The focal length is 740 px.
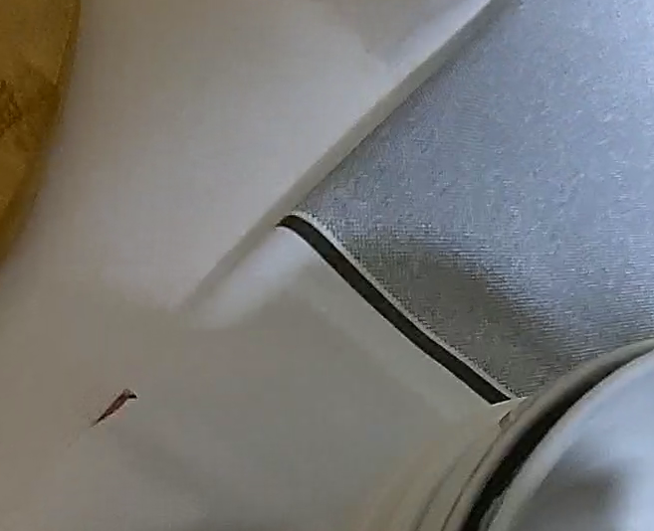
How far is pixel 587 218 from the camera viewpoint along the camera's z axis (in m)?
0.250

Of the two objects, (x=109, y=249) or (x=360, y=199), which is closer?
(x=109, y=249)

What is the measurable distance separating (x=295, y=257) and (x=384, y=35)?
86 mm

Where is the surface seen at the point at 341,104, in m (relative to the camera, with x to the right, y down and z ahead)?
(0.003, -0.052, 0.235)

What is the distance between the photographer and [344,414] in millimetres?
190

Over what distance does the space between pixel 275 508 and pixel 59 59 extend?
13.3 cm

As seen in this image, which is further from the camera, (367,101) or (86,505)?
(367,101)

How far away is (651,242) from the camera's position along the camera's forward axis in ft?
0.849

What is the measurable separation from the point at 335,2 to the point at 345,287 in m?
0.102

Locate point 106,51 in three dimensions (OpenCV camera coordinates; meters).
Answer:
(-0.070, -0.067, 0.217)

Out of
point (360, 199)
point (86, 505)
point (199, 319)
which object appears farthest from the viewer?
point (360, 199)

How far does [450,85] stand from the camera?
0.247 metres

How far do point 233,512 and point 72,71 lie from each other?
0.445ft

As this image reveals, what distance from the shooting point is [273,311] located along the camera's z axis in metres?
0.196

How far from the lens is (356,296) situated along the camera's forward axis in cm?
20.4

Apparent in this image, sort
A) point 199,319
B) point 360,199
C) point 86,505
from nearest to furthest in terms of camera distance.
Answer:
point 86,505
point 199,319
point 360,199

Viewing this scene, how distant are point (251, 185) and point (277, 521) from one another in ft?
0.309

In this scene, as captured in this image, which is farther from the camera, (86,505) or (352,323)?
(352,323)

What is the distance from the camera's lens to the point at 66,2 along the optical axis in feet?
0.660

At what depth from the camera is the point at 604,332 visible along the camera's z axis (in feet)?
0.760

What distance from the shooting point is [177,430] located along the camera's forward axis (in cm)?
17.5

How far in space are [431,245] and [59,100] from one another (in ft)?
0.378

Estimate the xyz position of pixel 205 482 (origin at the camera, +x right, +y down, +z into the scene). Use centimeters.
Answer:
(-3.0, 5.1, 17.1)
